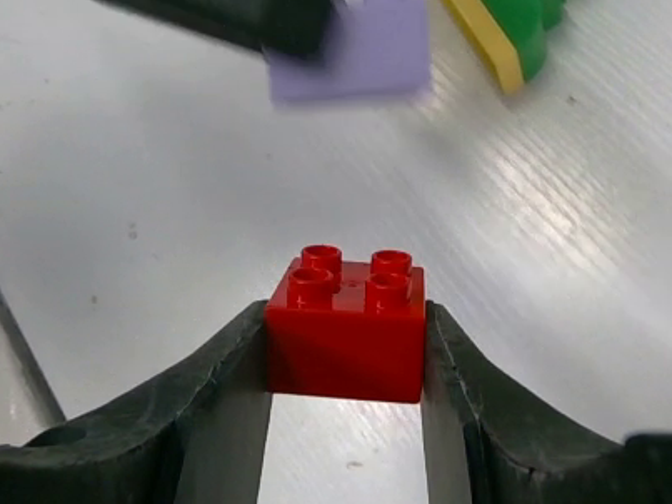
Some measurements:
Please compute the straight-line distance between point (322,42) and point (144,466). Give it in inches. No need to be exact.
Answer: 3 in
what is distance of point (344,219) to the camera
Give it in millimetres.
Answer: 298 mm
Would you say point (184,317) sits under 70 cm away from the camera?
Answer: yes
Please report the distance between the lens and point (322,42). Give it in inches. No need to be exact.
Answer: 5 in
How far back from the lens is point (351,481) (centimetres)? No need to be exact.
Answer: 27 cm
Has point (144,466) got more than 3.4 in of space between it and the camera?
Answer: no
